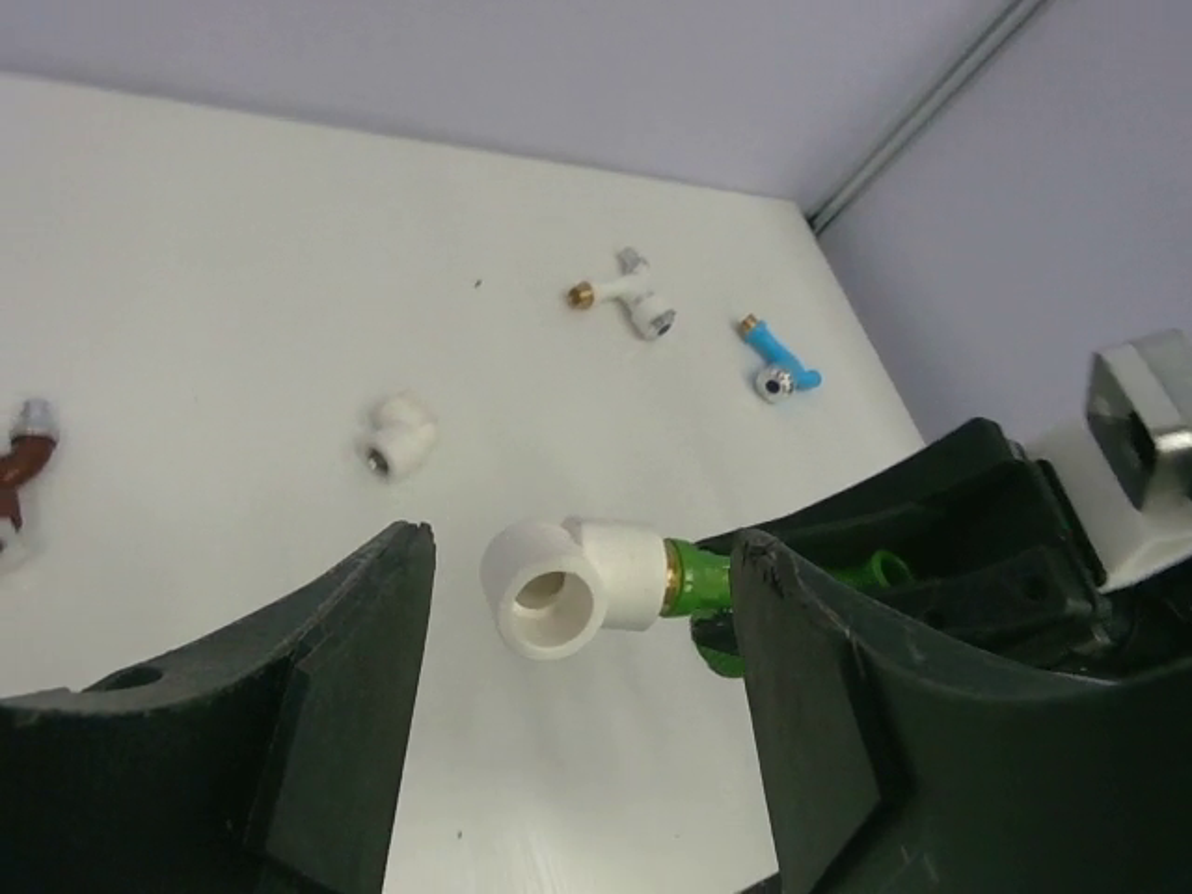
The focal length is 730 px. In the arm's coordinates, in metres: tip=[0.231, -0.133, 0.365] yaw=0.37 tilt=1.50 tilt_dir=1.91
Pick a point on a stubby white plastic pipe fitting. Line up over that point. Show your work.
Stubby white plastic pipe fitting: pixel (572, 578)
Where the gripper would land: (314, 808)
Offset right in the image ≈ 0.025 m
Offset up in the image ≈ 0.023 m
Image right, in the arm's axes = (cos(yaw), sin(yaw)) = (cos(0.37), sin(0.37)) = (0.932, 0.362)
Image up, in the arm's axes = (-sin(yaw), cos(yaw)) = (-0.362, 0.932)
Move = offset right × image right + offset up × image up = 0.025 × (0.932, 0.362) + 0.023 × (-0.362, 0.932) = (0.015, 0.030) m
Goal = tip + move = (0.231, -0.133) + (0.015, 0.030) = (0.246, -0.103) m
Distance to move = √(0.015² + 0.030²) = 0.034 m
Already lined up (within 0.02 m)? 0.034 ≥ 0.02, so no
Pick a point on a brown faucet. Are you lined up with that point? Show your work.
Brown faucet: pixel (34, 433)
Where the gripper would land: (314, 808)
Offset right in the image ≈ -0.196 m
Offset up in the image ≈ 0.176 m
Image right, in the arm's axes = (cos(yaw), sin(yaw)) = (cos(0.37), sin(0.37)) = (0.932, 0.362)
Image up, in the arm's axes = (-sin(yaw), cos(yaw)) = (-0.362, 0.932)
Move = offset right × image right + offset up × image up = -0.196 × (0.932, 0.362) + 0.176 × (-0.362, 0.932) = (-0.246, 0.093) m
Goal = tip + move = (0.231, -0.133) + (-0.246, 0.093) = (-0.015, -0.040) m
Distance to move = √((-0.246)² + 0.093²) = 0.263 m
Lined up (within 0.02 m)? 0.263 ≥ 0.02, so no
